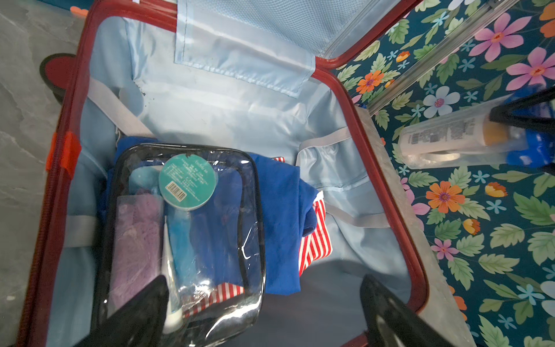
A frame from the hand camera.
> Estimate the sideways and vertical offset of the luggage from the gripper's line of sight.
6.0 cm to the left, 6.9 cm up.
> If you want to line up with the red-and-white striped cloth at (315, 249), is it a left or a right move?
Right.
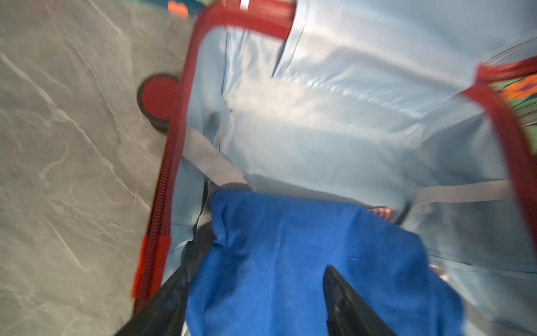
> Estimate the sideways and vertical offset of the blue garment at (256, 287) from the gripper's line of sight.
0.0 cm to the left, 5.7 cm down.
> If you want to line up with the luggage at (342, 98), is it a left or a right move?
Right.
